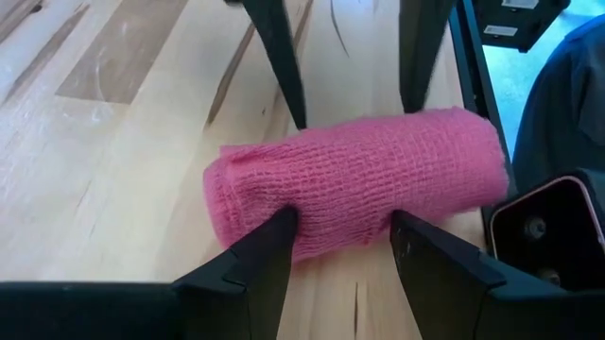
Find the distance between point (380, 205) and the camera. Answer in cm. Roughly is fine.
11
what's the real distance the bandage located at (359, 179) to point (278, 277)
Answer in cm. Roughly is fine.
4
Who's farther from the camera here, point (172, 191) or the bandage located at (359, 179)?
point (172, 191)
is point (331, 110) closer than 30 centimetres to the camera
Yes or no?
Yes
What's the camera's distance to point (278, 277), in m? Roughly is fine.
0.08
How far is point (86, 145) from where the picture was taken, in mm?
154
